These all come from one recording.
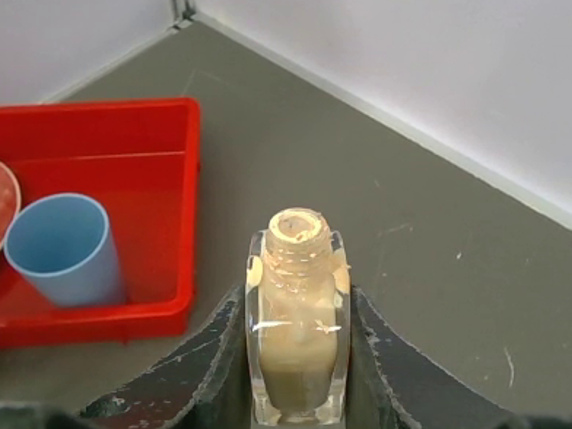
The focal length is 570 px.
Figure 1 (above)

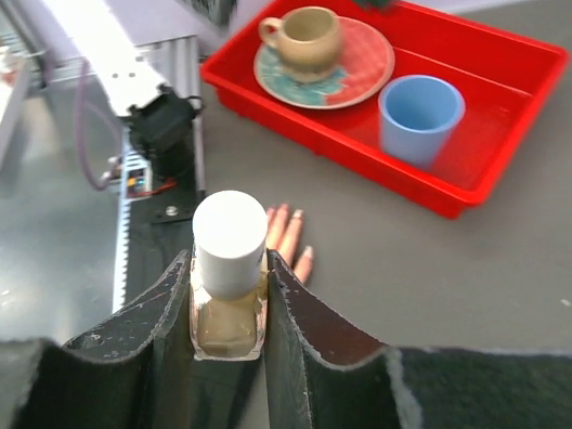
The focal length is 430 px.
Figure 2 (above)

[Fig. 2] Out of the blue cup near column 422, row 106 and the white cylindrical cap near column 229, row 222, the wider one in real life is the blue cup.
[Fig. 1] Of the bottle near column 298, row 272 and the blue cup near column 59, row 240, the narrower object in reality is the bottle.
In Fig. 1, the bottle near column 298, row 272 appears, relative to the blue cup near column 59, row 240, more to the right.
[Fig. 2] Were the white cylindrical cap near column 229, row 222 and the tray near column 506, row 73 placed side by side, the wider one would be the tray.
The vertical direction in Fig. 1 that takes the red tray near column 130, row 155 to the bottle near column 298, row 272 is down.
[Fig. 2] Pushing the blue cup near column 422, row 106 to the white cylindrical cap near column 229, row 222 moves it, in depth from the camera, closer
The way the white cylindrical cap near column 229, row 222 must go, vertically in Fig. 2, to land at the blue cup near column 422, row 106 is up.
